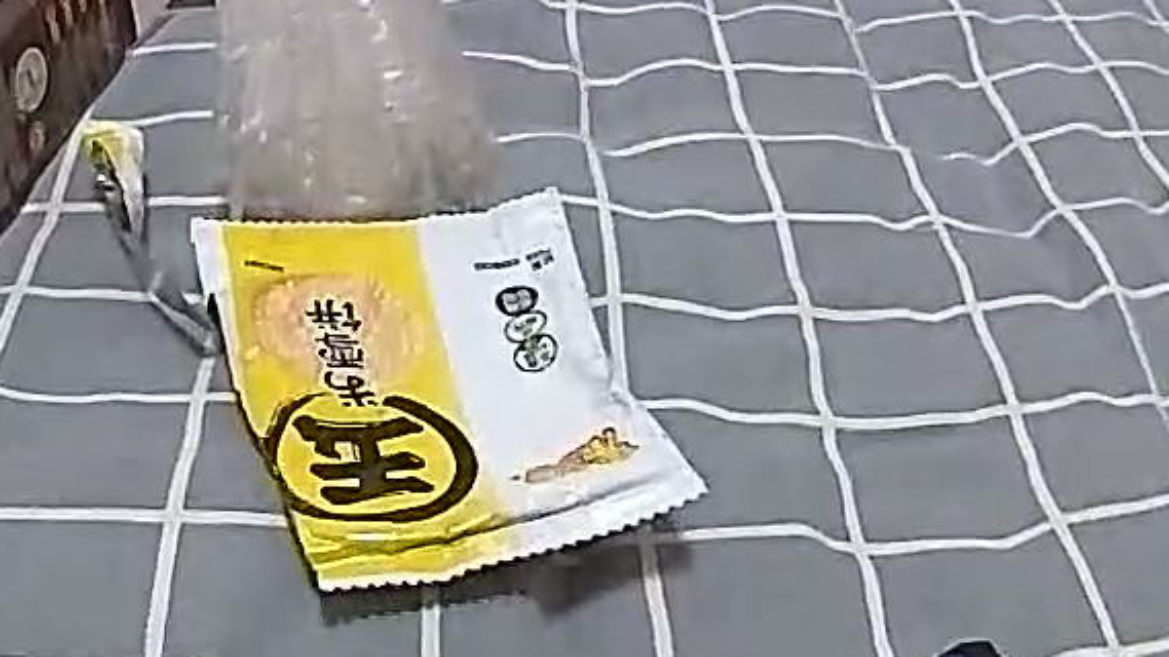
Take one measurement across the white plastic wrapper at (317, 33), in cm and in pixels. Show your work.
Real span ≈ 6.0 cm
Endpoints: (221, 43), (446, 21)
Apparent span = sqrt((446 - 221)^2 + (43 - 21)^2) = 226 px
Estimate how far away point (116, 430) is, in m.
0.259
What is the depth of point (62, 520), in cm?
23.7
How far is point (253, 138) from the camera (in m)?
0.308
